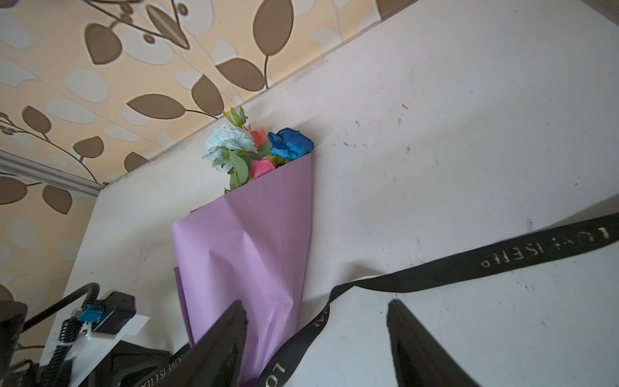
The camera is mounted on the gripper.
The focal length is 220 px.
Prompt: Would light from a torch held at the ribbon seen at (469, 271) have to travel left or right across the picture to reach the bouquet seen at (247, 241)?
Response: left

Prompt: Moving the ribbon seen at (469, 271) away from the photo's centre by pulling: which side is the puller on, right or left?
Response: right

